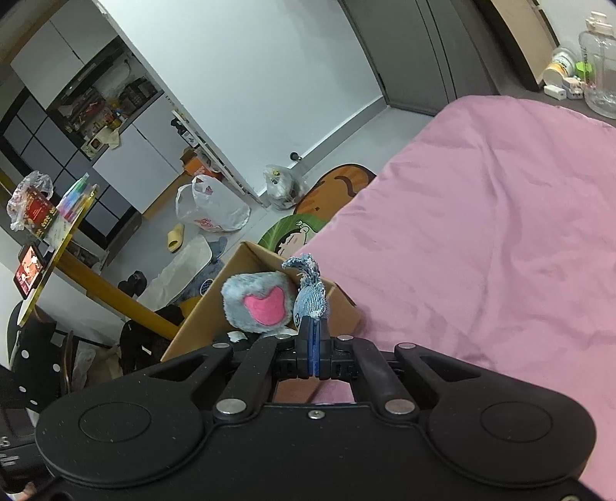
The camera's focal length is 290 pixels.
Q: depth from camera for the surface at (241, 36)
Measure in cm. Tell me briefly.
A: Maybe 91.0 centimeters.
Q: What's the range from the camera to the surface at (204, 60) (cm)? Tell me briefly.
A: Close to 89.6 centimeters.
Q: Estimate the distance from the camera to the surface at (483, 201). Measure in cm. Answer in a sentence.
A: The depth is 32.3 centimeters.
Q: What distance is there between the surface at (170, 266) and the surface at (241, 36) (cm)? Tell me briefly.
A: Around 125.1 centimeters, point to point.
